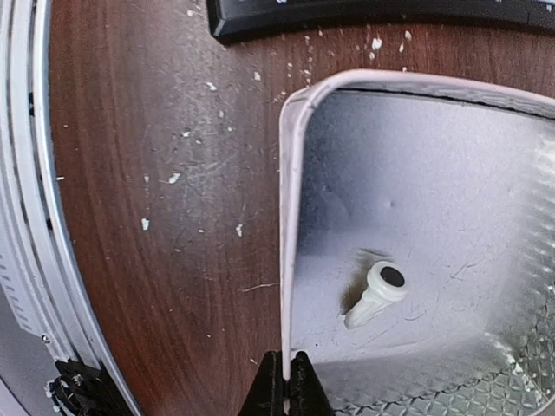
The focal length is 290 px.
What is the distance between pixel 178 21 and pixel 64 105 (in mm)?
84

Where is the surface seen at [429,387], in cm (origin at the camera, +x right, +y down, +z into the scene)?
(8.7, 10.7, 13.6)

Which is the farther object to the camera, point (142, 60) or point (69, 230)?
point (69, 230)

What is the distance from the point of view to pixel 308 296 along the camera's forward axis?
0.132 meters

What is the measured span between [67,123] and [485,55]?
0.732ft

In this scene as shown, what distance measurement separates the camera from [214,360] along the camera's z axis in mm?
171

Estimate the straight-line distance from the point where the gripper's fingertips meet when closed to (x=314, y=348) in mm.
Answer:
55

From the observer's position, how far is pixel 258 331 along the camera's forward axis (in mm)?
158

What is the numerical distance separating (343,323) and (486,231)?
87mm

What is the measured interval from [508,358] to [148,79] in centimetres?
26.8

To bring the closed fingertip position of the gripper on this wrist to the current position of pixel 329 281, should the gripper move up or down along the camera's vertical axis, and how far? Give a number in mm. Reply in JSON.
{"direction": "up", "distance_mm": 20}

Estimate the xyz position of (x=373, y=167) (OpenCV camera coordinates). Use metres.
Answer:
(0.038, -0.016, 0.117)

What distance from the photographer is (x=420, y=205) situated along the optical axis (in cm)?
12.2

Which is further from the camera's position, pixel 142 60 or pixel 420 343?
pixel 420 343

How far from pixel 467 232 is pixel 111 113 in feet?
0.625

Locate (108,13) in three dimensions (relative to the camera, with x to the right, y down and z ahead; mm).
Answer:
(-92, -102, 114)

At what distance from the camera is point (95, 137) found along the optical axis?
0.136 m

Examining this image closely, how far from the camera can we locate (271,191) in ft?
0.434

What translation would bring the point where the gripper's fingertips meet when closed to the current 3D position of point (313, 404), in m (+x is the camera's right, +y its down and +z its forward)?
(0.006, -0.006, -0.032)

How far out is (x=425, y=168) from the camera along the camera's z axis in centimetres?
11.6

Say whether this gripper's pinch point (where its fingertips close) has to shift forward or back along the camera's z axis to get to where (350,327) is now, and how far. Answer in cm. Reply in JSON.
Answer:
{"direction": "forward", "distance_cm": 4.1}

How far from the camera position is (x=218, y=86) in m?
0.122

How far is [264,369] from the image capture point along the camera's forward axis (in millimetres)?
78

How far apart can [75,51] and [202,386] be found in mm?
236
